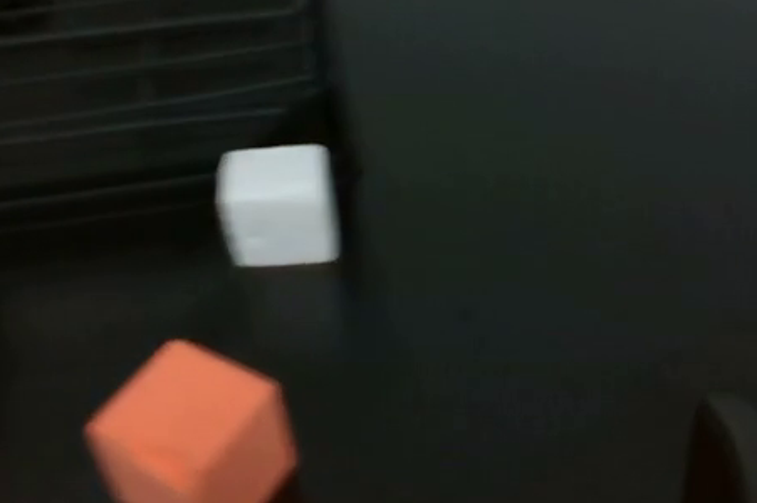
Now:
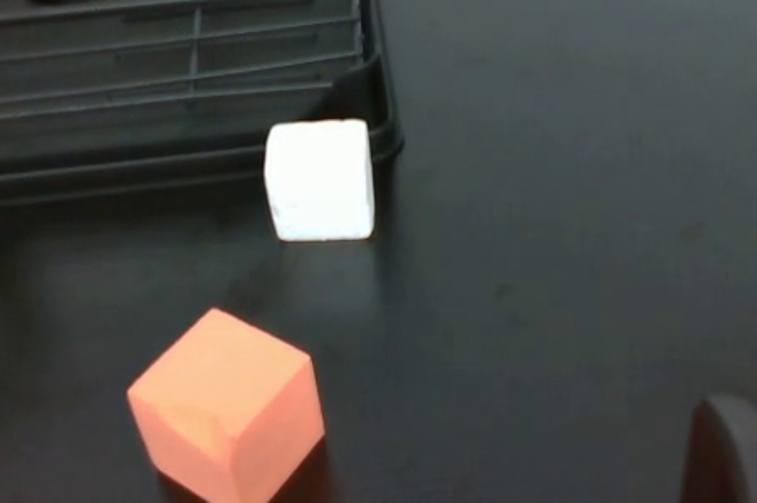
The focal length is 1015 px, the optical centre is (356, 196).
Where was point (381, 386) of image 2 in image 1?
[347, 410]
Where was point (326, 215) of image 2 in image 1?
[287, 241]
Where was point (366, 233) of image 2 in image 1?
[331, 258]
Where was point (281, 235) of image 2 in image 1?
[240, 262]
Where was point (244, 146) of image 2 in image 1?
[196, 174]
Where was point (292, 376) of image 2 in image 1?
[258, 406]
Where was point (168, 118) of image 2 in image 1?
[122, 146]
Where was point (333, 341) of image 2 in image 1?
[300, 366]
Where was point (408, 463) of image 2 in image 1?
[376, 487]
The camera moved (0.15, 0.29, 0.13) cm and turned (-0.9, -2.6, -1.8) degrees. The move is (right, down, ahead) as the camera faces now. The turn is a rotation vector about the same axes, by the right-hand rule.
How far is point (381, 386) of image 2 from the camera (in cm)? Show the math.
In image 1: (347, 410)
Lens distortion: small
With the camera's turn undone = (347, 410) rotated by (0.9, 2.6, 1.8) degrees = (387, 394)
Parallax in y = 394 - 386 = 8 px, too small to triangulate
Depth by eye ~ 32.6 cm
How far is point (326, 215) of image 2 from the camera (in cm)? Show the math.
In image 1: (287, 241)
Lens distortion: small
With the camera's turn undone = (287, 241) rotated by (0.9, 2.6, 1.8) degrees = (332, 223)
Parallax in y = 223 - 215 = 8 px, too small to triangulate
Depth by eye ~ 37.3 cm
